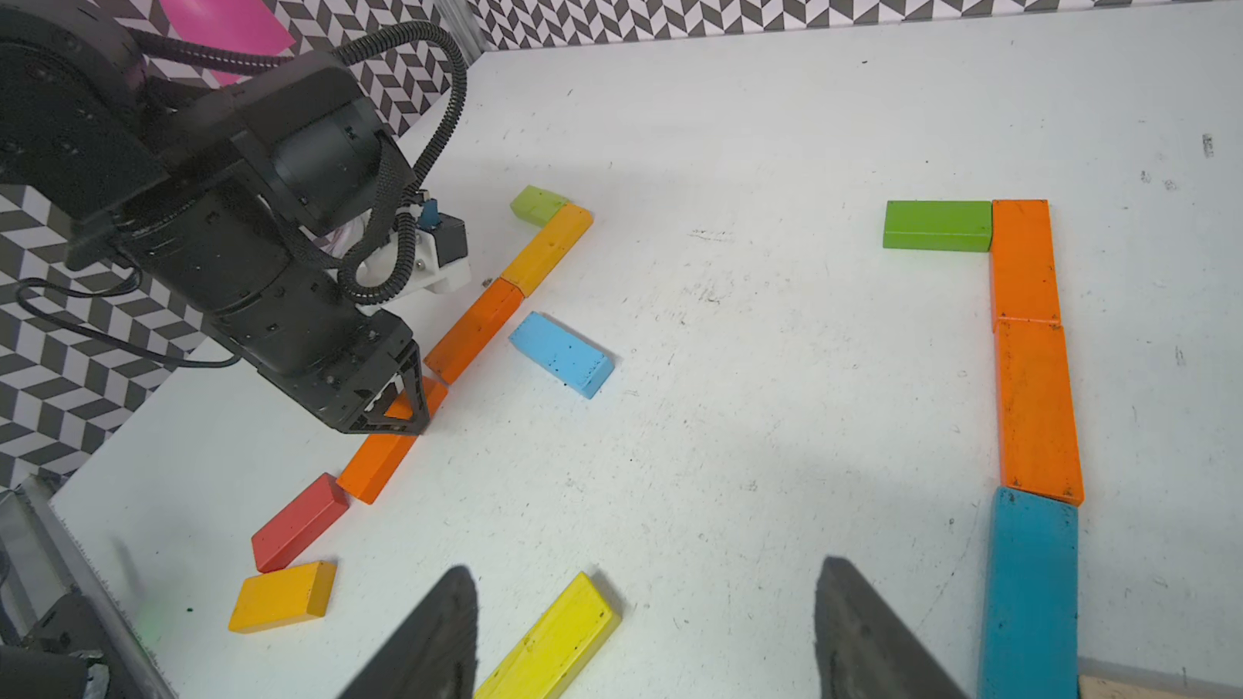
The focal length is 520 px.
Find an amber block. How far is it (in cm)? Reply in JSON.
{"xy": [550, 248], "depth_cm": 44.0}
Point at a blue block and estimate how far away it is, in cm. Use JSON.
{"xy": [1028, 606], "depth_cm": 20.6}
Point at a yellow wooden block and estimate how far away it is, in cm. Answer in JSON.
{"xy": [542, 649], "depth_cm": 25.4}
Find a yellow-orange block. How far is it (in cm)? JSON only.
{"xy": [284, 595], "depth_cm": 31.9}
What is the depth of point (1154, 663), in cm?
19.4
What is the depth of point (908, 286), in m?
0.32
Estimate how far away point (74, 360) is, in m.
0.52
